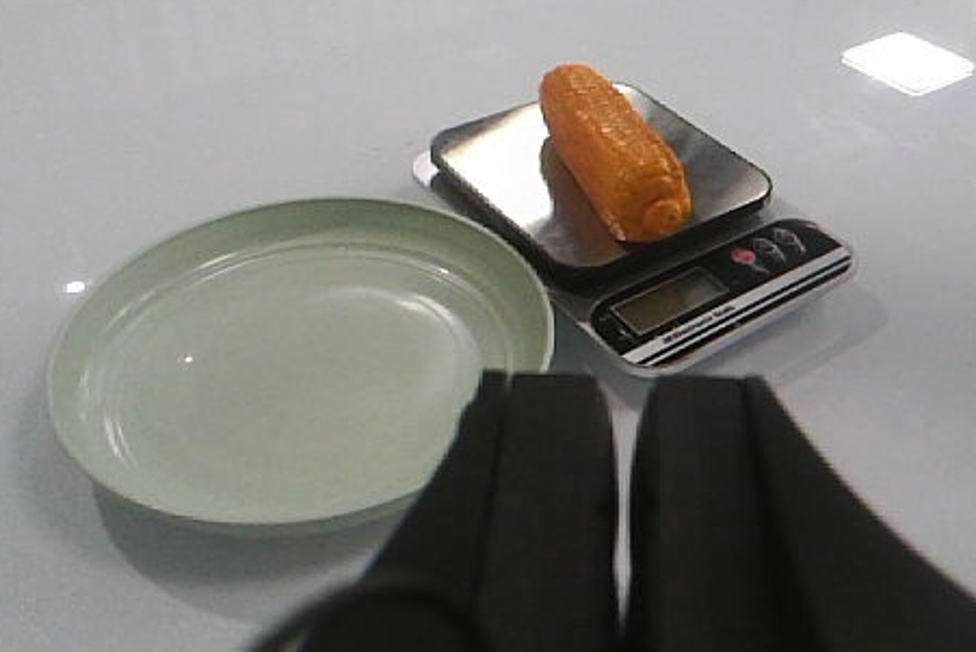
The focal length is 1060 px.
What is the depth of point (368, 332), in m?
0.480
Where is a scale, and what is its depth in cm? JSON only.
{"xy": [661, 304], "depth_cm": 48.1}
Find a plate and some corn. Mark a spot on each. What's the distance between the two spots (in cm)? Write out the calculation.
Plate: at (271, 373), depth ~ 45.3 cm
Corn: at (632, 178), depth ~ 47.1 cm
Gap in the image plane ~ 17.5 cm
Depth gap = 47.1 - 45.3 = 1.8 cm
Straight-line distance = sqrt(gap in the image plane**2 + depth gap**2) = sqrt(17.5**2 + 1.8**2) = 17.6 cm
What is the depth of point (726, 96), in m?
0.704
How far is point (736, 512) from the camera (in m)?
0.090
